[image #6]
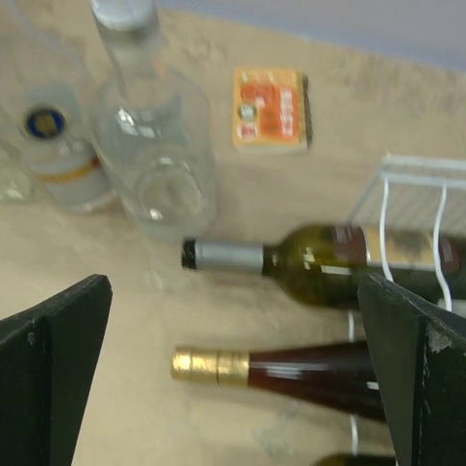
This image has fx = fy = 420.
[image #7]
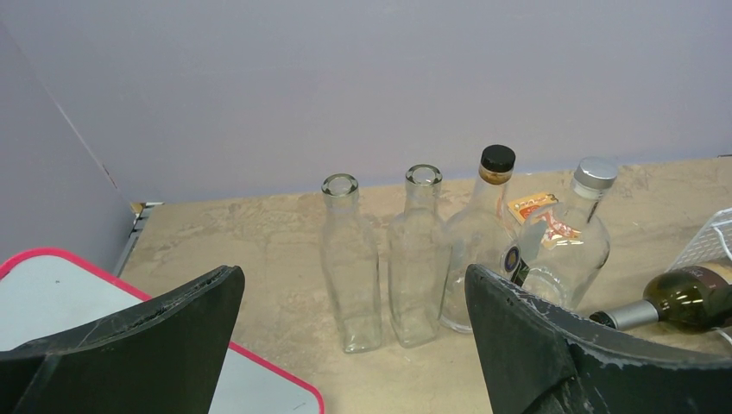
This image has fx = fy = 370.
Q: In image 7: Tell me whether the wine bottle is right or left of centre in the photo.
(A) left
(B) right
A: B
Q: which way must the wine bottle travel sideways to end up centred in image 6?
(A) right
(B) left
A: B
